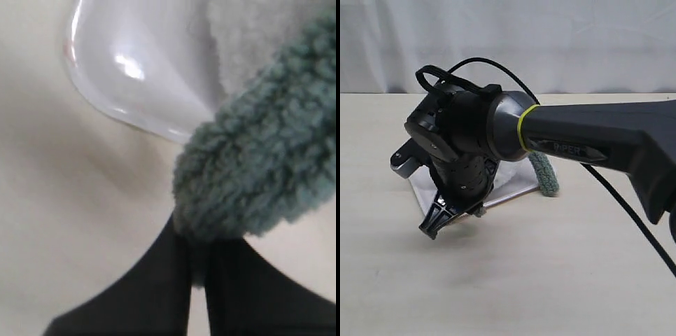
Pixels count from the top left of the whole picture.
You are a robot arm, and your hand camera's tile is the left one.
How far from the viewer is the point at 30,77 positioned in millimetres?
155

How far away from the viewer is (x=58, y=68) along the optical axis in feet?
0.514

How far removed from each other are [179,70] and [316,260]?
14.6 cm

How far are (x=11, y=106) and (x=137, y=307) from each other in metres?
0.125

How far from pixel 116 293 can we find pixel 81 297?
5.09 inches

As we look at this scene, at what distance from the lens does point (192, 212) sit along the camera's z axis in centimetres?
9.8

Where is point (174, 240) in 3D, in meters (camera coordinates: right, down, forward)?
(0.002, 0.019, 0.093)

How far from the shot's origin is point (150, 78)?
166mm

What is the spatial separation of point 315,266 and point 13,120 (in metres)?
0.192

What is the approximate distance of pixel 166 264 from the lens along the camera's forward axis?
0.266ft

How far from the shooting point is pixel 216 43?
0.546 feet

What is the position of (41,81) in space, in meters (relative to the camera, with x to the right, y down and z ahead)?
(-0.057, -0.039, 0.156)

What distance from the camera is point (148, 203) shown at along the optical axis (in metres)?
0.182

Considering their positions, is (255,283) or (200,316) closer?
(255,283)

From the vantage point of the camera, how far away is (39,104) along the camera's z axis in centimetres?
15.8

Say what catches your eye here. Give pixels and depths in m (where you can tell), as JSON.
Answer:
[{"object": "green scarf", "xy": [296, 140]}, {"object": "white tray", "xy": [136, 70], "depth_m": 0.164}]

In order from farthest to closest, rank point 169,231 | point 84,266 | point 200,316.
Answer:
point 200,316 → point 84,266 → point 169,231

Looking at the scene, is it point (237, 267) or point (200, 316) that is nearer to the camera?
point (237, 267)
